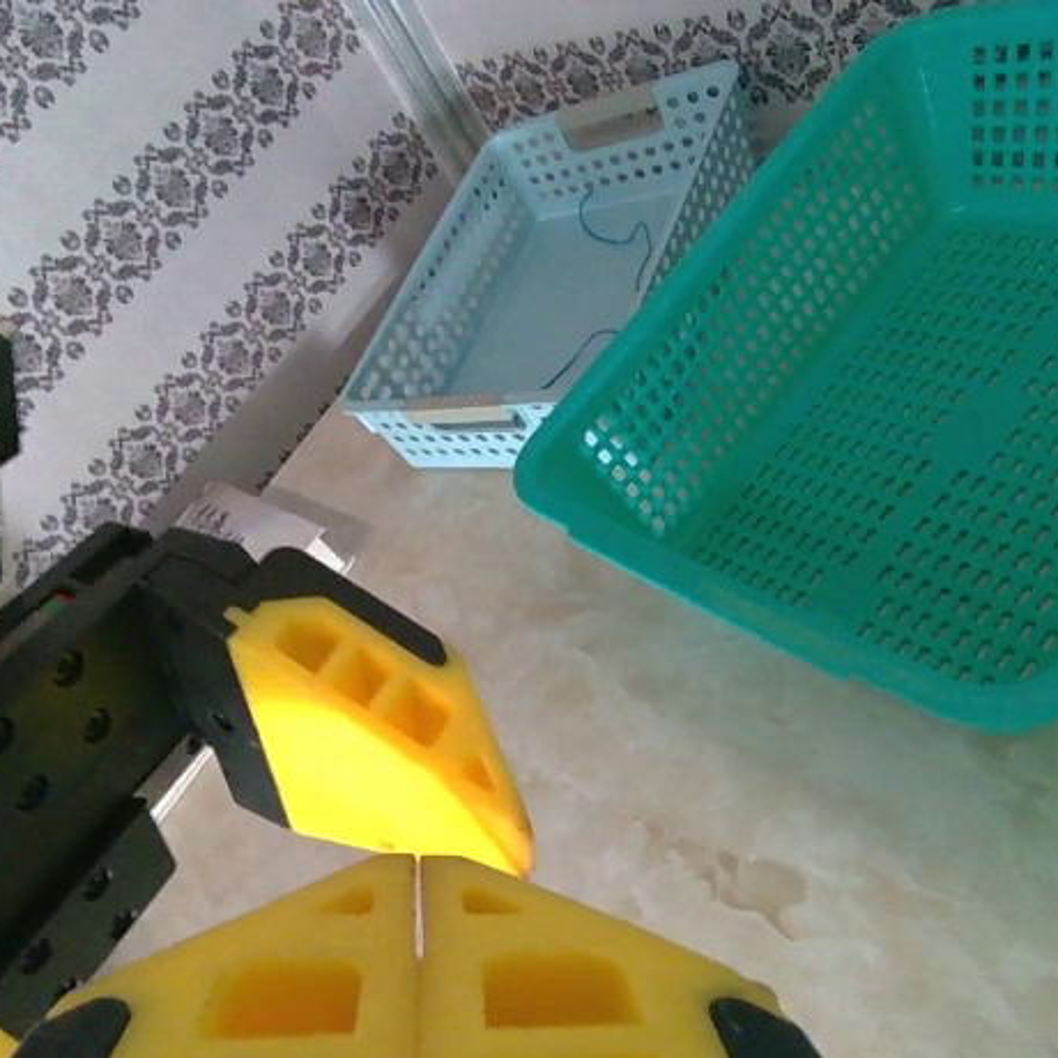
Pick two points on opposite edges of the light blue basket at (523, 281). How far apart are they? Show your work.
Physical size ≈ 32.4 cm
Opposite edges: (387, 440), (690, 72)
Size in the image = √((690 − 387)² + (440 − 72)²) = 477 px
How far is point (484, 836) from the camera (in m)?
0.151
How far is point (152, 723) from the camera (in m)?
0.181
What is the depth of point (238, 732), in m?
0.178
